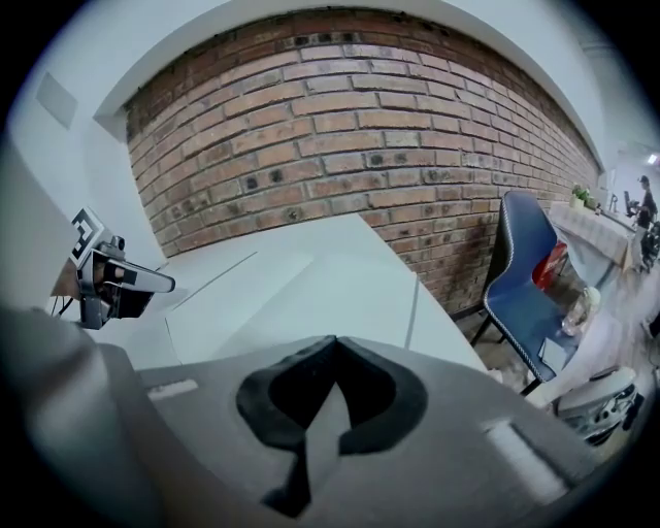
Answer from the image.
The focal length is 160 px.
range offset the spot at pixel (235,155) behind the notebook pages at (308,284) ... 16 centimetres
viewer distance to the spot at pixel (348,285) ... 19 centimetres
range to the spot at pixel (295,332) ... 14 centimetres
